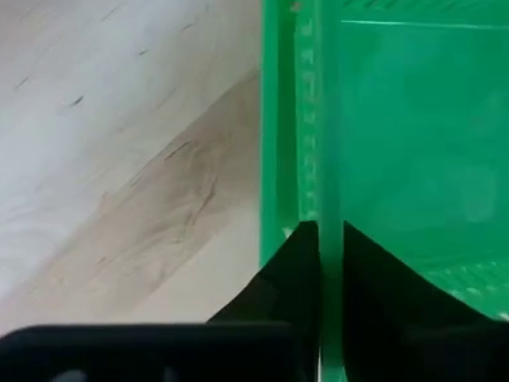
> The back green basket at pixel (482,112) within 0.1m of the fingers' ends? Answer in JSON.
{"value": false}
